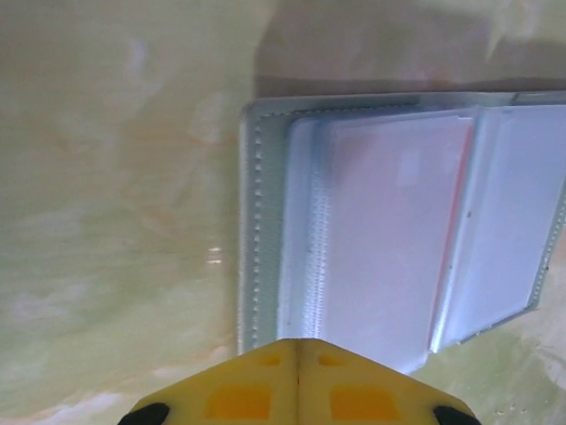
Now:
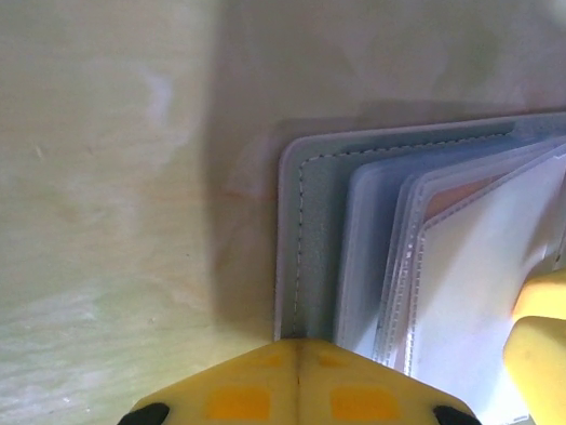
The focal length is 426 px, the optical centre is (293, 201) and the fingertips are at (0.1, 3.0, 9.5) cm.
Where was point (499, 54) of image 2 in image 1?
[403, 42]
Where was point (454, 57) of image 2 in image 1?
[366, 41]
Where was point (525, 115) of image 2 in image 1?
[430, 92]
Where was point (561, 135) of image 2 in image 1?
[460, 109]
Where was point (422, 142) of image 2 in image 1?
[349, 107]
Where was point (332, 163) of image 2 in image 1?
[280, 121]
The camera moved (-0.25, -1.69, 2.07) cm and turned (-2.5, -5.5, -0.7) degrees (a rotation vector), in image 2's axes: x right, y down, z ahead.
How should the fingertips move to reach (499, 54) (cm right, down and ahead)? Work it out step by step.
Match in image 1: (403, 42)
Lens distortion: small
Corrected for the turn = (403, 42) rotated by (2.5, 5.5, 0.7) degrees = (452, 17)
Disparity in x = 452 - 499 = -47 px
Pixels from centre = 452 - 293 = 159 px
Depth = (focal length * move right - pixels from centre * move ahead) / disparity = (426 * (-0.25) - 159 * 2.07) / (-47) = (-106.5 - 329.13) / (-47) = -435.63 / (-47) = 9.3 cm
Right of the camera = (x - centre x) * depth / focal length = (499 - 293) * 9.3 / 426 = 4.5 cm
Down from the camera = (y - centre y) * depth / focal length = (54 - 201) * 9.3 / 426 = -3.2 cm
From the fingertips = (right, down, depth) - fingertips = (4.5, -3.2, 9.3) - (0.1, 3.0, 9.5) = (4.4, -6.2, -0.2) cm
Between the fingers? no
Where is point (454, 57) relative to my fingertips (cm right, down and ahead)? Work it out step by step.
Match in image 1: (366, 41)
Lens distortion: small
Corrected for the turn = (366, 41) rotated by (2.5, 5.5, 0.7) degrees = (413, 17)
Disparity in x = 413 - 454 = -41 px
Pixels from centre = 413 - 293 = 120 px
Depth = (focal length * move right - pixels from centre * move ahead) / disparity = (426 * (-0.25) - 120 * 2.07) / (-41) = (-106.5 - 248.4) / (-41) = -354.9 / (-41) = 8.7 cm
Right of the camera = (x - centre x) * depth / focal length = (454 - 293) * 8.7 / 426 = 3.3 cm
Down from the camera = (y - centre y) * depth / focal length = (57 - 201) * 8.7 / 426 = -2.9 cm
From the fingertips = (right, down, depth) - fingertips = (3.3, -2.9, 8.7) - (0.1, 3.0, 9.5) = (3.2, -5.9, -0.8) cm
Between the fingers? no
